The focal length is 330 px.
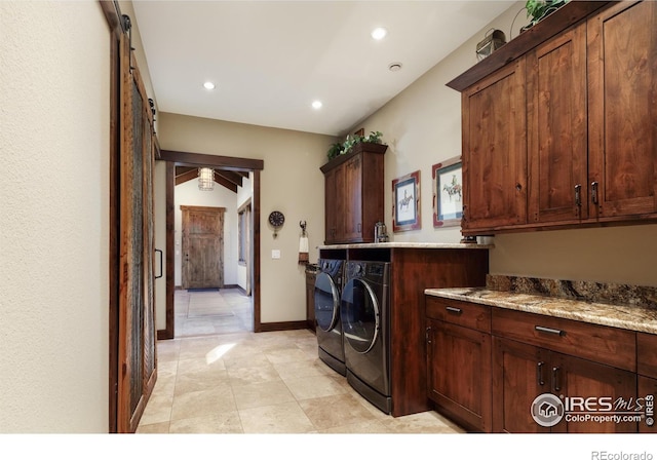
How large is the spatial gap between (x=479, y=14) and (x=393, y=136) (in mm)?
1517

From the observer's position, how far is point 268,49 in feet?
9.72

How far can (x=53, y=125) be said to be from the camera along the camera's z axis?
3.23ft

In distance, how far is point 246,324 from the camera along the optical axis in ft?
16.7

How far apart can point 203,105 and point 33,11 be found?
3.54 meters

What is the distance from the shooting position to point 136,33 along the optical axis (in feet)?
8.56

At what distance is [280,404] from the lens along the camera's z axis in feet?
8.19

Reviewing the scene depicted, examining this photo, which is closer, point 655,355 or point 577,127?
point 655,355

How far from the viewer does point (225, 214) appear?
9992 mm

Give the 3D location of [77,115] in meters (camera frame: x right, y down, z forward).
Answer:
(-0.88, -0.40, 1.18)

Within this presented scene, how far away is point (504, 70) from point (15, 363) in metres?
2.59

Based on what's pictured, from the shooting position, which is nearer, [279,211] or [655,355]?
[655,355]

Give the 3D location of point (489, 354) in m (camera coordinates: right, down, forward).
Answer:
(0.91, 0.70, 1.89)

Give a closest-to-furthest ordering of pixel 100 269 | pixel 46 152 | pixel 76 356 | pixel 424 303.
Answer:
pixel 46 152 < pixel 76 356 < pixel 100 269 < pixel 424 303

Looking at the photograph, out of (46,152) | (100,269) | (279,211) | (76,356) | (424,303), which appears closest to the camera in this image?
(46,152)

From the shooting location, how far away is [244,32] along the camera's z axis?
2.71 metres

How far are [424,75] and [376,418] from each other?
3.09 metres

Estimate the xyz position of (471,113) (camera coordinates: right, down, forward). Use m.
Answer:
(1.00, -0.81, 2.34)

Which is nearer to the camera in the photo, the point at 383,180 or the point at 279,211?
the point at 383,180

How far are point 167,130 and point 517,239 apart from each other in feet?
13.9

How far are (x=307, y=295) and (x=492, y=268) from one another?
113 inches

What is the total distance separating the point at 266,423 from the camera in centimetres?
222

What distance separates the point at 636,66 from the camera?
1455mm
